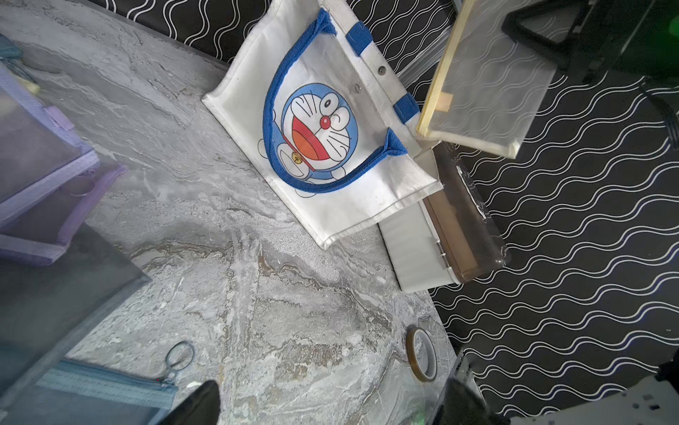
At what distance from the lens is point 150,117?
28.3 centimetres

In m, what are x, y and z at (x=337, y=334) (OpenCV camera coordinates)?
(0.005, 0.194, 0.371)

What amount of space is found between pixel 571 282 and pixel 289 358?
58.5 cm

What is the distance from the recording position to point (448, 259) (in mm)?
424

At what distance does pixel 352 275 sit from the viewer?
17.56 inches

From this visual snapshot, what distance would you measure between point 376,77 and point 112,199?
42.1 cm

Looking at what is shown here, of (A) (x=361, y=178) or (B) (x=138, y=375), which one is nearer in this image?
(B) (x=138, y=375)

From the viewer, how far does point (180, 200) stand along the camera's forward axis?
0.28 metres

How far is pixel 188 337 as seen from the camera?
0.24 m

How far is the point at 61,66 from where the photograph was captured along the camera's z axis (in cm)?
23.9

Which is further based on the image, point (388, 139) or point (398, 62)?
point (398, 62)

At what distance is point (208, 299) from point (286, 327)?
10.9cm

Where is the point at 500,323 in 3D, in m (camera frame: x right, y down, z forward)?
(0.401, 0.275, 0.571)

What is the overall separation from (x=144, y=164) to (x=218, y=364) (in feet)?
0.72

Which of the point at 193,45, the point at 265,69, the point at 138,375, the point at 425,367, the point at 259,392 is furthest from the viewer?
the point at 425,367

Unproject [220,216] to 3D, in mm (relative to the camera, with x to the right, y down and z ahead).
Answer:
(-146, 18, 305)

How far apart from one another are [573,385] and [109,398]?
0.76 meters

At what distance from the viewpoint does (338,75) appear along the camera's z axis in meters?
0.30

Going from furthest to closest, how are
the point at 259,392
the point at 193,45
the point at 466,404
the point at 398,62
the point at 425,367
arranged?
the point at 398,62
the point at 425,367
the point at 193,45
the point at 259,392
the point at 466,404

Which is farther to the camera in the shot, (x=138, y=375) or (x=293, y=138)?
(x=293, y=138)

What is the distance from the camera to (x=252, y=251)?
0.32 metres

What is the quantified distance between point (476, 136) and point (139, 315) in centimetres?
40.5

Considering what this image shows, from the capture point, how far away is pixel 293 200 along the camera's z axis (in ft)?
1.27
